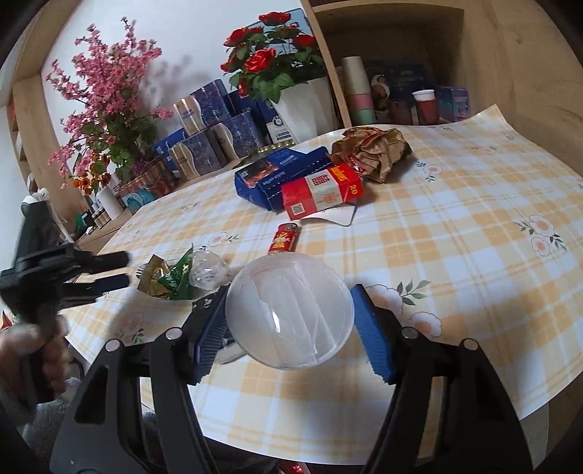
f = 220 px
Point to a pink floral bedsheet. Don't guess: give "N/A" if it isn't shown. N/A
Tell me the distance from the viewpoint to the wrapper near 169,277. Use inches. No need to be exact. Answer in a sentence. Don't guess: give "N/A" if it isn't shown. In camera coordinates, the wrapper near 169,277 has a depth of 8 inches.
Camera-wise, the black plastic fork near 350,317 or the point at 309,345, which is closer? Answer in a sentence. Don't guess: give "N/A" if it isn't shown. N/A
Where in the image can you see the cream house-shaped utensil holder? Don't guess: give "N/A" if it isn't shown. N/A
Is it the point at 284,161 or the point at 442,199 that's farther from the camera? Answer in a sentence. Given the point at 284,161 and the point at 442,199, the farther one from the lens is the point at 284,161.
How far into the scene is the point at 252,306, counting from the camera? Use inches. No need to be exact. Answer in a sentence. The point at 252,306 sits 4 inches from the camera.
